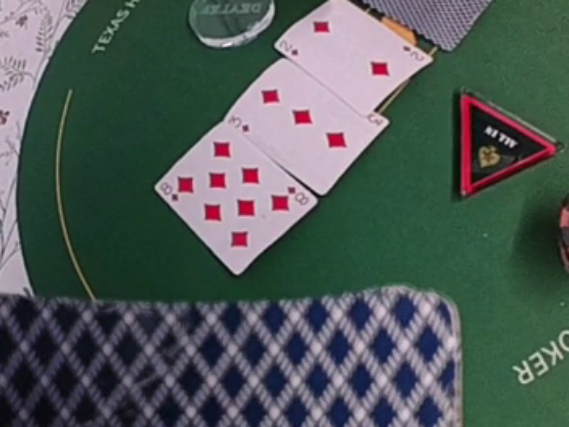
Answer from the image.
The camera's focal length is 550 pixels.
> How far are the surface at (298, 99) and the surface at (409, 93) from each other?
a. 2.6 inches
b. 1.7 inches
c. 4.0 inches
a. 2.6 inches
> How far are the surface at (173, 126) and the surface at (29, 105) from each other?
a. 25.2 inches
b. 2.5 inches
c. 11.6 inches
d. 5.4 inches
d. 5.4 inches
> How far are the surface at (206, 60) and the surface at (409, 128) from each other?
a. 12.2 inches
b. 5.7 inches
b. 5.7 inches
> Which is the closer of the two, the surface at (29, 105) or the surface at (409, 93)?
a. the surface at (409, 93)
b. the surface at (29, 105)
a. the surface at (409, 93)
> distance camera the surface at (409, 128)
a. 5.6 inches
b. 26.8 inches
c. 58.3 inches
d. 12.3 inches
d. 12.3 inches
